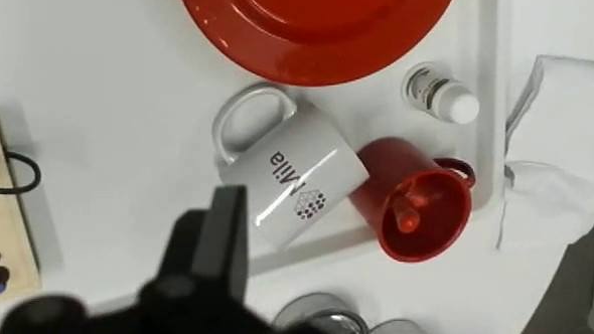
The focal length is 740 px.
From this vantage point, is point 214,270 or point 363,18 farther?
point 363,18

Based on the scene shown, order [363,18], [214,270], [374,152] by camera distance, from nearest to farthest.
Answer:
[214,270] → [363,18] → [374,152]

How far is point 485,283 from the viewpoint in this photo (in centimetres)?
80.6

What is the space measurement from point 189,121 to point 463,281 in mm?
364

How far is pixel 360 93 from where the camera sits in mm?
648

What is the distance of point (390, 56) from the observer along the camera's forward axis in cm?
61.7

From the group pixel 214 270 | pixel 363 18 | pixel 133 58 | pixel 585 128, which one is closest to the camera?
pixel 214 270

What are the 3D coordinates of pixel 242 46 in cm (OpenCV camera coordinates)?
(-4.3, -9.4, 57.0)

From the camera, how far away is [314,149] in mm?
567

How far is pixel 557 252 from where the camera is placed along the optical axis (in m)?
0.827

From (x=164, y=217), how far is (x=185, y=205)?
20 millimetres

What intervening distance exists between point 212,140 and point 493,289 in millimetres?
382

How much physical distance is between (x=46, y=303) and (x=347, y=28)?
20.66 inches

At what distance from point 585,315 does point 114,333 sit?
236.5 centimetres

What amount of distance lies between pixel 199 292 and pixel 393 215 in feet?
1.803

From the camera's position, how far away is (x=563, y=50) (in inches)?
28.21

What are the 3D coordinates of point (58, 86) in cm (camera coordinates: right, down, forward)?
(-17.8, -6.1, 55.3)

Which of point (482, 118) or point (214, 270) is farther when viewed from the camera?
point (482, 118)

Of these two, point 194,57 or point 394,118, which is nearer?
point 194,57

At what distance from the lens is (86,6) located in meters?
0.534

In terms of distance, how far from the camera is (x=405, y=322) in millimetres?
785

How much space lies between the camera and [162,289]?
115 millimetres

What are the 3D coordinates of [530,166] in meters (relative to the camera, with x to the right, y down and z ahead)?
(0.235, -0.001, 0.743)
